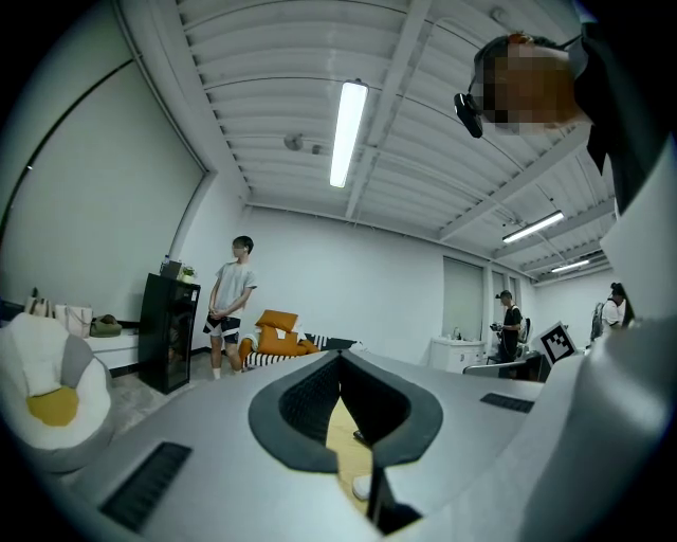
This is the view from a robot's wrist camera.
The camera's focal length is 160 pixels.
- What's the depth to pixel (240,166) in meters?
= 1.98
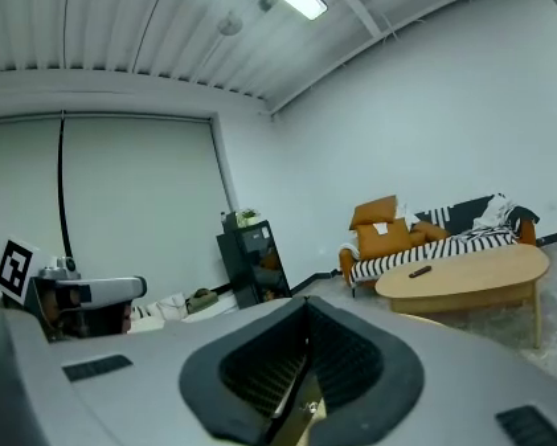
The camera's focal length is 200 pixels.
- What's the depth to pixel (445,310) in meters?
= 0.79
